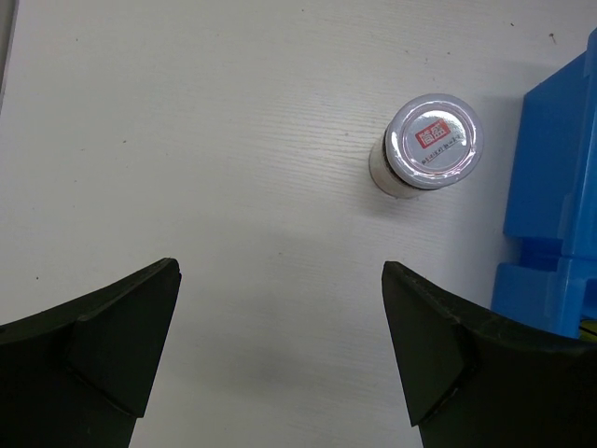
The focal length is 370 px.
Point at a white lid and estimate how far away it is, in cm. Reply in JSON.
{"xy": [434, 135], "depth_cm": 23.5}
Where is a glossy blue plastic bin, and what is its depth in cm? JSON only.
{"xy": [546, 291], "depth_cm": 24.1}
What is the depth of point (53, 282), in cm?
35.8
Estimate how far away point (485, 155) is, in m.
0.323
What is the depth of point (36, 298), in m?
0.360
